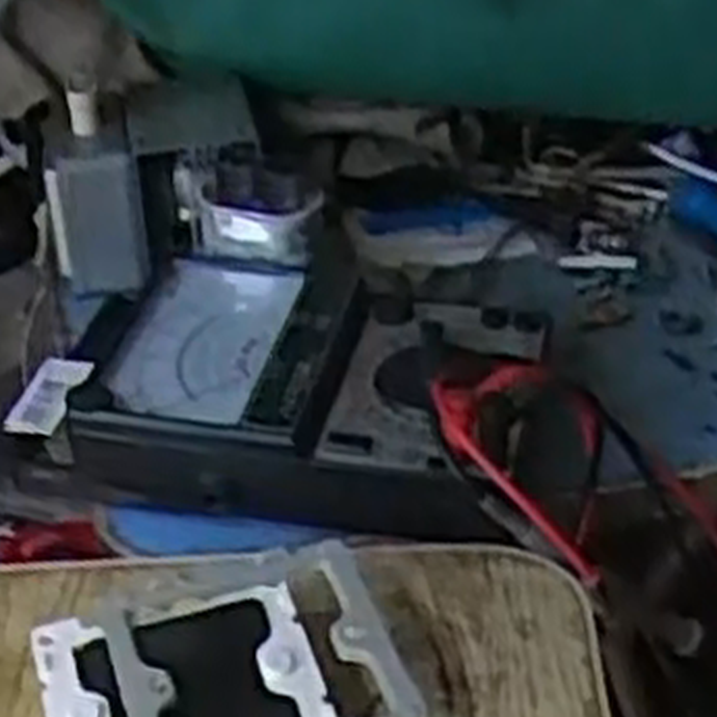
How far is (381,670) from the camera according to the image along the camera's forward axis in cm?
46.1

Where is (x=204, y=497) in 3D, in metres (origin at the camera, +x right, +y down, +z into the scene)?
(-0.057, 0.051, 0.560)

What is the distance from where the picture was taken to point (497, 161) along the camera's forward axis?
0.756 metres

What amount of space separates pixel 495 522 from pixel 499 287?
18.2 cm

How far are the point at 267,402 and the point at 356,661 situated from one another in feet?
0.395

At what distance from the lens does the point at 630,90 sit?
33.36 inches

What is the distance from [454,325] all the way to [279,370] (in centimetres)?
7.8

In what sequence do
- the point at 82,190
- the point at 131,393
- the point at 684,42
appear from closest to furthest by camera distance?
the point at 131,393
the point at 82,190
the point at 684,42

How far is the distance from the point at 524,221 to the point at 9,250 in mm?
352

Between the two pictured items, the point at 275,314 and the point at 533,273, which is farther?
the point at 533,273

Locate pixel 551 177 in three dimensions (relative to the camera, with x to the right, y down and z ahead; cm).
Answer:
(9.4, -8.8, 74.8)

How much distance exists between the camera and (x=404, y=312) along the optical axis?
0.612 m

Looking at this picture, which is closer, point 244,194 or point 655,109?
point 244,194

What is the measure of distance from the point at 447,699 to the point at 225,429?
12.7 centimetres

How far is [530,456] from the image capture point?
0.580m

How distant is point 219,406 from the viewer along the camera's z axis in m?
0.558

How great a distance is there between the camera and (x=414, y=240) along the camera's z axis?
0.721 metres

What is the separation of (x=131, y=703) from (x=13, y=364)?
0.514 meters

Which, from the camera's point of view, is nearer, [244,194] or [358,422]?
[358,422]

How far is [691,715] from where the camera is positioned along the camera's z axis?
2.786 ft

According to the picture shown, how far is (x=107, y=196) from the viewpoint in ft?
2.165

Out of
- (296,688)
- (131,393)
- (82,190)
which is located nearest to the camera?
(296,688)

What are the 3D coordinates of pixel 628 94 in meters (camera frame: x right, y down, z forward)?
(0.149, -0.145, 0.851)
